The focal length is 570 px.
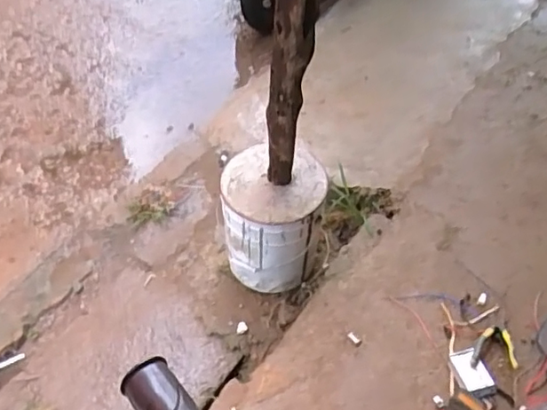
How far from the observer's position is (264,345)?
167.4 cm

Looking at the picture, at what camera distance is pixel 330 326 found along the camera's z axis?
59.64 inches

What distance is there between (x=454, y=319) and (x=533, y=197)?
54.1 centimetres

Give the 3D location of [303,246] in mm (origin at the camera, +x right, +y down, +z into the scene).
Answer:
(84, 116, 1604)

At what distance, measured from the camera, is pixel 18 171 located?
87.62 inches

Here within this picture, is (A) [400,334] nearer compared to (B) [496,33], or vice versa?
(A) [400,334]

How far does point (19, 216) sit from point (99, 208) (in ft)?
0.910

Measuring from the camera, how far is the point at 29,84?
105.24 inches

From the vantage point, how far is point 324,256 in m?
1.863

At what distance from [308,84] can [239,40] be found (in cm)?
56.3

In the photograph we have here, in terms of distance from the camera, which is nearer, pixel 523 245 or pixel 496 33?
pixel 523 245

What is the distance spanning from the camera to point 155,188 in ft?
6.903

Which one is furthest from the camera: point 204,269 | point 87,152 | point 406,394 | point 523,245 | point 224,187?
point 87,152

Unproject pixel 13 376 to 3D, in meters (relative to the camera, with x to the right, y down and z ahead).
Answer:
(-0.761, 0.503, 1.671)

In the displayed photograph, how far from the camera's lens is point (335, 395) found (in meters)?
1.391

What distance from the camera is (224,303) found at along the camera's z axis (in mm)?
1791

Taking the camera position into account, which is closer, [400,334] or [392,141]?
[400,334]

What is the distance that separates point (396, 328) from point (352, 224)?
471 mm

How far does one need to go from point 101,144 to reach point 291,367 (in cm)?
131.7

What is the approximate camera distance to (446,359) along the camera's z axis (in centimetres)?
141.9

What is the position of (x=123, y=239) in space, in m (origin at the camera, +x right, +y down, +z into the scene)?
(-0.517, 0.118, 1.969)

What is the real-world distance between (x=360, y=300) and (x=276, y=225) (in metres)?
0.312

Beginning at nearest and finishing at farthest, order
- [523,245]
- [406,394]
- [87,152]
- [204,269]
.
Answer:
[406,394] → [523,245] → [204,269] → [87,152]
